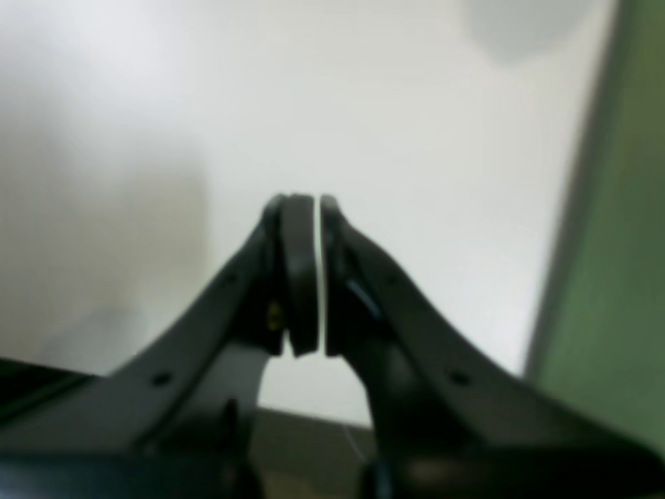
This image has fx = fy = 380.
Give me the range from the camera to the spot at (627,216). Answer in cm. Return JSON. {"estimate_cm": 21.7}
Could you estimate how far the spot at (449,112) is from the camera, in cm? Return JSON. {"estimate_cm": 21.7}
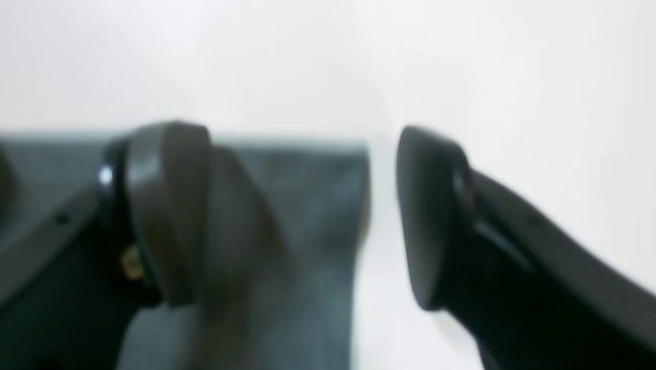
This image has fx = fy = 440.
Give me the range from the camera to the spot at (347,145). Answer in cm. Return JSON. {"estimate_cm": 11.3}
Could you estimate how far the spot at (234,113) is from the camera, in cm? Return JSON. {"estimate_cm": 11.2}
